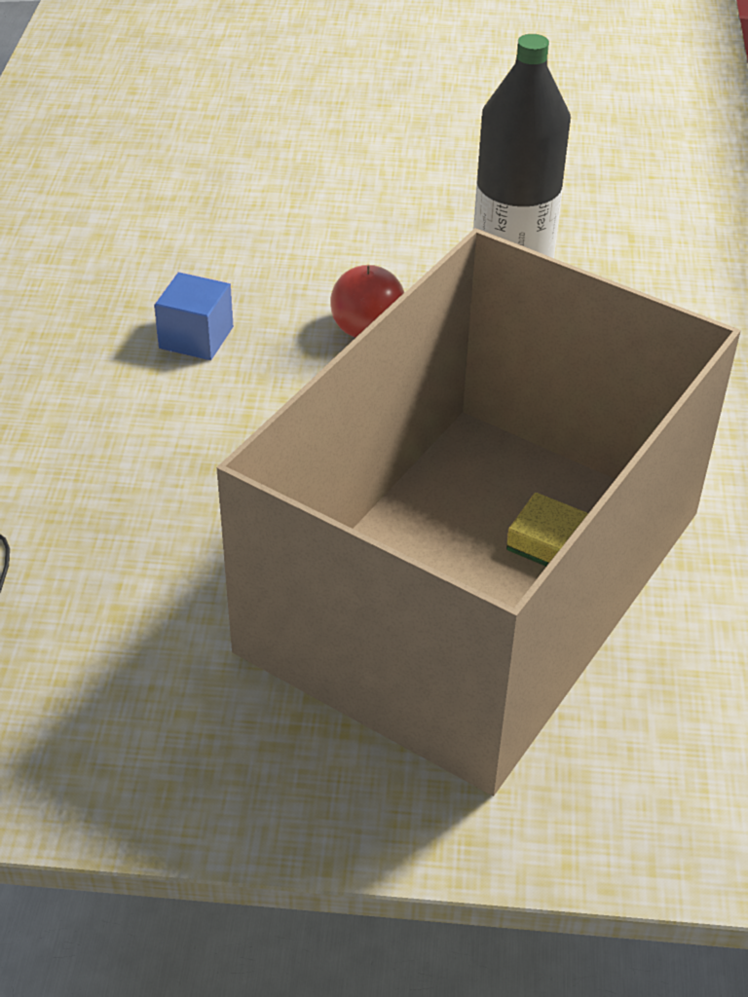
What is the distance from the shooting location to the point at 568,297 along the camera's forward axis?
132.4 cm

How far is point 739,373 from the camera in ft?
5.075

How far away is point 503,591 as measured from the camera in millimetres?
1324

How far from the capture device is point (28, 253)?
66.04 inches

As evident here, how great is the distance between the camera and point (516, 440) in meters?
1.464

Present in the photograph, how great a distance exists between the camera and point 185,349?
154.7cm

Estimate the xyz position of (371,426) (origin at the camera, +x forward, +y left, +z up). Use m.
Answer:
(1.318, 0.002, 0.064)

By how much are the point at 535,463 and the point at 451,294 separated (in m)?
0.197

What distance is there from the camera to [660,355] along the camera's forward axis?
4.280ft

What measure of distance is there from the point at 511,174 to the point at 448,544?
38.0cm

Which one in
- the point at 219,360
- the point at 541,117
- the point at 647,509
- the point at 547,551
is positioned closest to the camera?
the point at 647,509

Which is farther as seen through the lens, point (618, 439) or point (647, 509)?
point (618, 439)

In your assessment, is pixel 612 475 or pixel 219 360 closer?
pixel 612 475

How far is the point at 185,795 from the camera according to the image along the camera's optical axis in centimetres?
117.1

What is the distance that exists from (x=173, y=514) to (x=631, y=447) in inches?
17.06

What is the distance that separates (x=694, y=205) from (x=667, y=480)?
635mm

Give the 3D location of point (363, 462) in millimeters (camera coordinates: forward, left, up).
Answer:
(1336, 9, 32)
